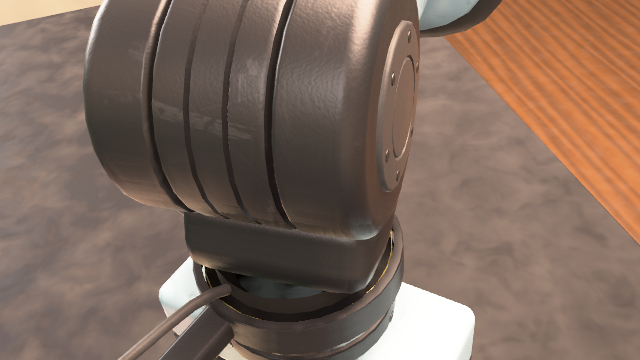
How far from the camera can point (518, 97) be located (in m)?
1.98

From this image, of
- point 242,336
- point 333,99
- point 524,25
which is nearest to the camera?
point 333,99

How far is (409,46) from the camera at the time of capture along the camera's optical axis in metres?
0.14

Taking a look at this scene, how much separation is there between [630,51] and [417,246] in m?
1.93

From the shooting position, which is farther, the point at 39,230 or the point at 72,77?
the point at 72,77

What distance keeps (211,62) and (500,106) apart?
2.046 ft

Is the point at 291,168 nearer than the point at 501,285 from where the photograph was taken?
Yes

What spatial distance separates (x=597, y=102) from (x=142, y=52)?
79.49 inches

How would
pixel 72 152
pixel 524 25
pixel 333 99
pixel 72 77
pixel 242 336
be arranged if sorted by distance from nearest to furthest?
1. pixel 333 99
2. pixel 242 336
3. pixel 72 152
4. pixel 72 77
5. pixel 524 25

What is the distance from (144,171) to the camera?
142 mm

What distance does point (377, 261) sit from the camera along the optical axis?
17.2 cm

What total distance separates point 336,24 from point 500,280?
435 millimetres

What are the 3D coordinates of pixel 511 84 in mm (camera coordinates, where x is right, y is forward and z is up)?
(656, 2039, 327)

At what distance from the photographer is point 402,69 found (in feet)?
0.46

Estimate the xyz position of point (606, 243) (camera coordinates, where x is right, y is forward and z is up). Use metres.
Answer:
(0.255, 0.529, -0.056)

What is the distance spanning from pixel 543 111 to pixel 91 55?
1.94 m

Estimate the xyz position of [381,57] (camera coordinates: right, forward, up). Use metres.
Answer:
(0.013, 0.126, 0.026)

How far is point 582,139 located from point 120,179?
183.8 centimetres

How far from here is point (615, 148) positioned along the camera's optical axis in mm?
1735

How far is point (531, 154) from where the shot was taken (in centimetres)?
63.0

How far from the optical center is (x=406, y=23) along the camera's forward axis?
140 mm

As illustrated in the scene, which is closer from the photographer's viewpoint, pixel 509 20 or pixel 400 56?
pixel 400 56

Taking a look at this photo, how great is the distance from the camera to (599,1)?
95.21 inches
